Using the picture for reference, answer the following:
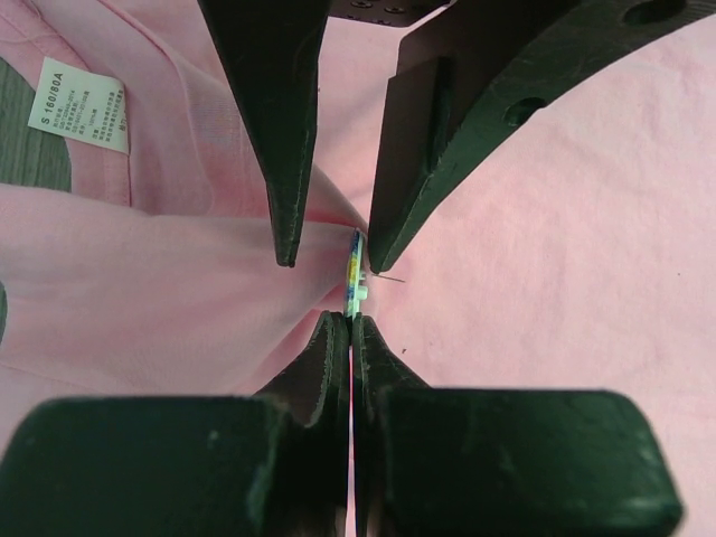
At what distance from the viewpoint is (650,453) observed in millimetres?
32

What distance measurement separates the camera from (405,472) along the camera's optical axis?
0.03 metres

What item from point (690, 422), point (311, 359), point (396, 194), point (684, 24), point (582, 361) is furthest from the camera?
point (690, 422)

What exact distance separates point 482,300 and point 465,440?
223 millimetres

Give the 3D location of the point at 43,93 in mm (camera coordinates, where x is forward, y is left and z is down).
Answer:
(195, 142, -80)

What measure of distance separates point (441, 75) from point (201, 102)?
0.438 feet

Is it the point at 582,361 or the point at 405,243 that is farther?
the point at 582,361

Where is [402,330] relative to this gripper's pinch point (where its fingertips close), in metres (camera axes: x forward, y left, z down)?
(0.082, -0.026, 0.013)

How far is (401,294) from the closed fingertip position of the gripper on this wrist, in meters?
0.09

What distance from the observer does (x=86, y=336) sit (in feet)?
0.62

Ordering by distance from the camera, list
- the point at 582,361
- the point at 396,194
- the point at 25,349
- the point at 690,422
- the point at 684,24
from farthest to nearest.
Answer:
the point at 690,422, the point at 582,361, the point at 25,349, the point at 396,194, the point at 684,24

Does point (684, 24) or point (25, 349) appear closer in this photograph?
point (684, 24)

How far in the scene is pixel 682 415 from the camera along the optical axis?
0.28m

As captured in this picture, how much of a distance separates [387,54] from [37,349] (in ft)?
0.73

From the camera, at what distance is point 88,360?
0.19 m

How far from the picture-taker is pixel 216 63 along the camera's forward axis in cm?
21.4

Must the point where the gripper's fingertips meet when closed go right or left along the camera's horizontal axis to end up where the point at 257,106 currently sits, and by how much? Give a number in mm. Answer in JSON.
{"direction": "left", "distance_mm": 18}

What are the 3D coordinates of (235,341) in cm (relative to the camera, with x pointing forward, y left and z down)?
(19.9, 5.6, 3.2)

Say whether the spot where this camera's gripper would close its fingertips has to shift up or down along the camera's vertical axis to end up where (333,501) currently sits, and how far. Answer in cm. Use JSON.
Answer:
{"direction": "down", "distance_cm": 2.0}

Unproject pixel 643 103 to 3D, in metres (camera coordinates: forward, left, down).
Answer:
(0.294, -0.192, -0.113)

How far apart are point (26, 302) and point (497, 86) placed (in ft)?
0.65

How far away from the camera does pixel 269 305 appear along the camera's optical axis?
0.661 feet

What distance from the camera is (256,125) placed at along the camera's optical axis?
98mm

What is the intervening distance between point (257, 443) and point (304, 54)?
74 mm

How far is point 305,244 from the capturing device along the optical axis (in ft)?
0.67

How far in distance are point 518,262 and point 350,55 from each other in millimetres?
149
